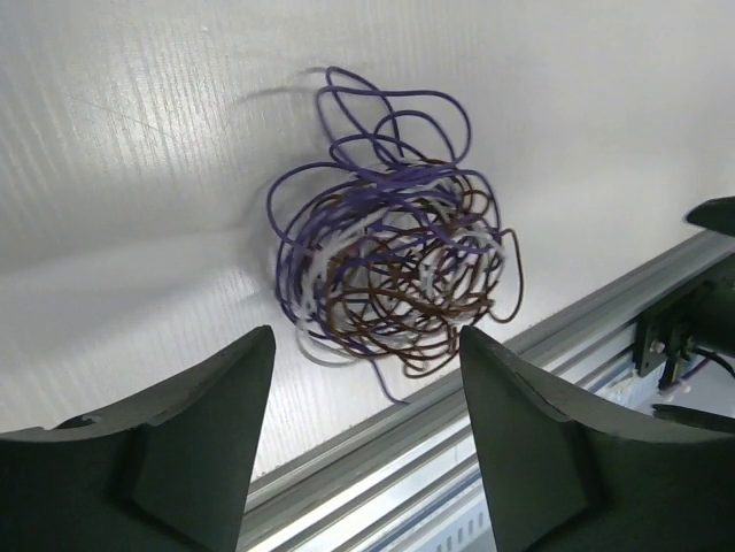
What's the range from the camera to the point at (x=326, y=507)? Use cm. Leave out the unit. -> 24.9
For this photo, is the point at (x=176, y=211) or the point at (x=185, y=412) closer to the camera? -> point at (x=185, y=412)
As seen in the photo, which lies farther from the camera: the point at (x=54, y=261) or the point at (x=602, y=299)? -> point at (x=602, y=299)
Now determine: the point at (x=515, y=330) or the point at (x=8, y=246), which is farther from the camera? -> point at (x=515, y=330)
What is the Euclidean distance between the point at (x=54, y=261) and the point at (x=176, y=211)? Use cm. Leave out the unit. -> 4.1
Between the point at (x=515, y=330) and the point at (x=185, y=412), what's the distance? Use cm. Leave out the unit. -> 25.7
